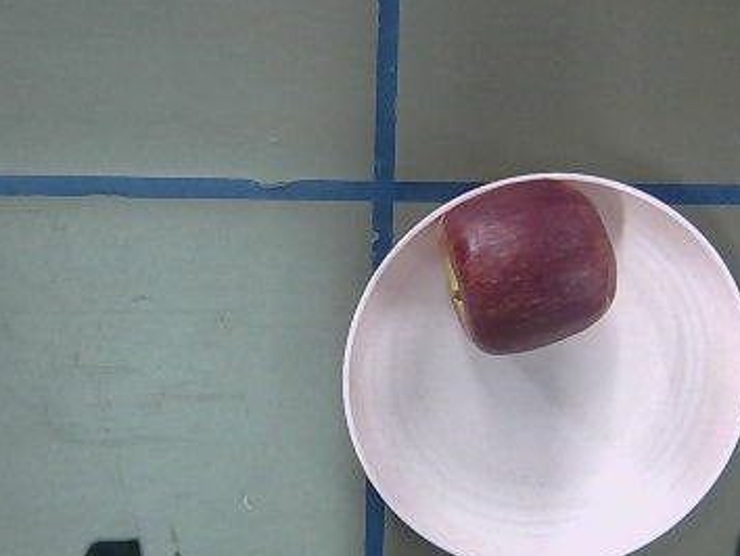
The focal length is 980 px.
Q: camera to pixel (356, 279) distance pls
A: 48.6 centimetres
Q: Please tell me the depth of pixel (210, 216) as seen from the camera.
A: 47.9 centimetres
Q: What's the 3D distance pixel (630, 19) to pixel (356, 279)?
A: 17.9 centimetres
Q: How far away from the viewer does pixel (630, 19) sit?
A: 47.0 centimetres
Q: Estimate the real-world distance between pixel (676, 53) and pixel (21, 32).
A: 30.9 centimetres
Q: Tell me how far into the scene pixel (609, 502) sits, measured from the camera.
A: 49.6 centimetres
